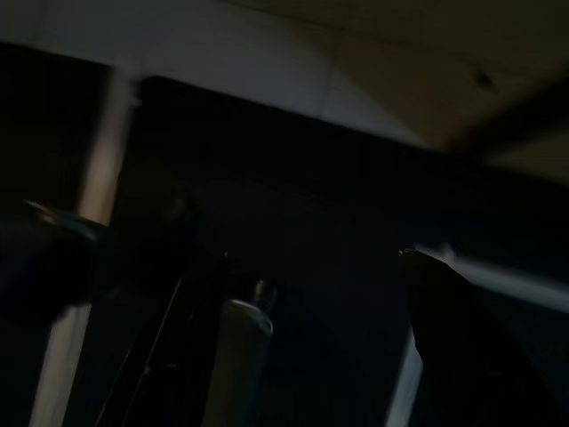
> Report the depth value at point (121, 222). Measure in inches. Number only.
26.7
> Is the camera more than 10 inches away from point (95, 197)? Reply YES or NO.
YES
> What depth does the camera see point (435, 235) at (inches)? Number only.
25.5
> camera to point (386, 382) distance pls
Measure in inches. Number only.
25.8
> What's the distance to point (114, 87) from the camera position (inches)? Number only.
27.1
> Depth of point (29, 401) from the viewer (inches)? Number only.
27.6
> Can you tell how far point (106, 189) is from the camera (inches)? Number only.
26.8
